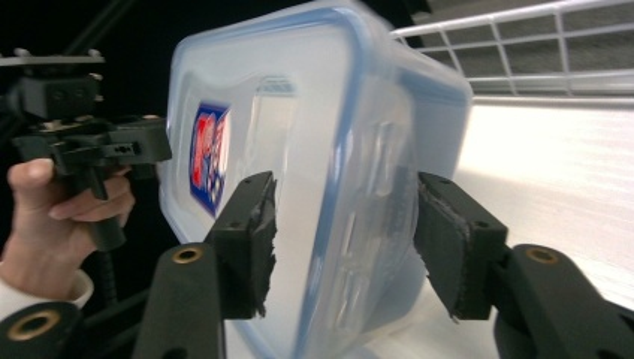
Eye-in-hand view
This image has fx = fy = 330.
What's the camera depth reading for the spot at pixel [168, 274] (millimeters)? Number only.
=> 60
Would you say the spot at pixel [506, 120] sits under 200 mm away from the camera? Return a boolean.
=> False
Work out how far the spot at pixel [413, 344] is from the camera's viewpoint. Use millimeters. Number only.
=> 325
Please compare the spot at pixel [437, 340] and the spot at pixel [62, 198] and say which is nearer to the camera.
=> spot at pixel [62, 198]
Nearer to camera: the spot at pixel [531, 219], or the spot at pixel [453, 252]?
=> spot at pixel [453, 252]
